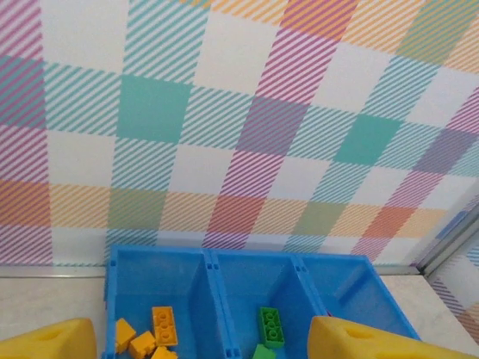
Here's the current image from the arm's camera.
the orange lego at [140, 346] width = 1.5 inches
the yellow lego at [162, 314] length estimate = 2.4 inches
the orange lego at [140, 346] depth estimate = 18.5 inches
